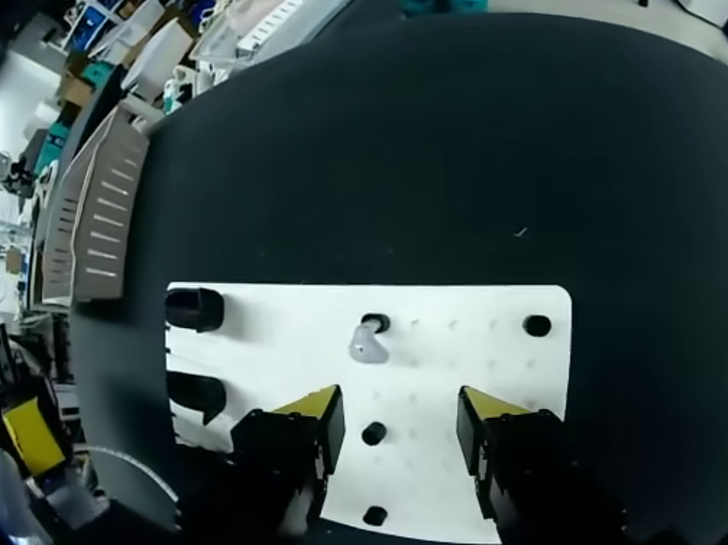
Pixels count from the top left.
How far are pixel [379, 116] and pixel [637, 110] from each other (centimetres)? Roughly is fine. Just the number. -> 18
distance camera pixel [579, 333]
I need it in centimetres. Roughly is fine. Just the number. -> 13
I want to know how far pixel [297, 373] is from the camera. I need it in centimetres. Roughly is fine. Just the number. -> 17
How much distance separates the camera from pixel [379, 116] (centimetres)? Roughly is fine. Just the number. -> 19
Please determine how far apart pixel [297, 373] and pixel [449, 386] are. I need it in centimetres. Roughly is fine. Just the number. -> 9
How far is pixel [546, 278] from me, looking through this camera (centimetres)? Roughly is fine. Just the number. -> 14
